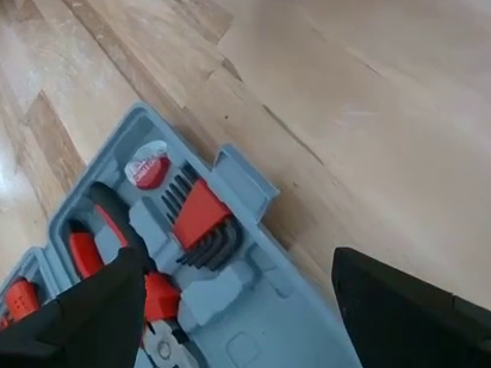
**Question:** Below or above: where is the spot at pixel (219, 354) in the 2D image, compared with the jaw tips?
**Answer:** The spot at pixel (219, 354) appears below the jaw tips in the 2D image.

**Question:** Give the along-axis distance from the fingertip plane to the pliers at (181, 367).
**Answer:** That'd be 60mm.

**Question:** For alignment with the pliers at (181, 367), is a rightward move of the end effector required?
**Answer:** no

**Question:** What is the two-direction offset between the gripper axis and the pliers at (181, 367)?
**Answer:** Shift 25mm left and 93mm down.

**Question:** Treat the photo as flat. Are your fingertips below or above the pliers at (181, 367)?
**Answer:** The fingertips appear above the pliers at (181, 367) in the photo.

